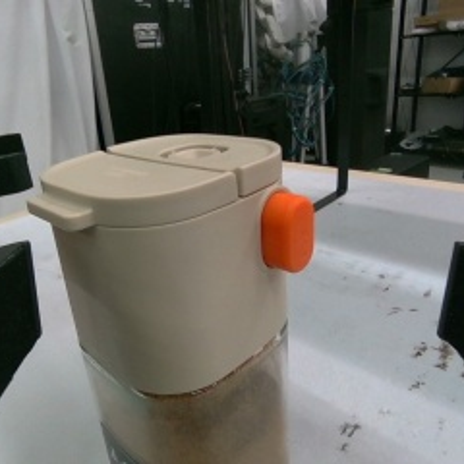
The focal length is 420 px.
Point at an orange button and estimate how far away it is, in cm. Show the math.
Position in the image: (290, 231)
Opposite edges: (287, 192), (287, 269)
Apparent span = 269 − 192 = 77 px
Real span ≈ 1.9 cm
Distance = focal length × real span ÷ apparent span = 420 × 1.9 ÷ 77 = 10.4 cm
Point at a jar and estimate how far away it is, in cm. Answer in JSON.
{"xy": [176, 290], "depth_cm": 9.7}
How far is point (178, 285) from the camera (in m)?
0.096
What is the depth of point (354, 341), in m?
0.231
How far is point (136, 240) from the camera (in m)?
0.092
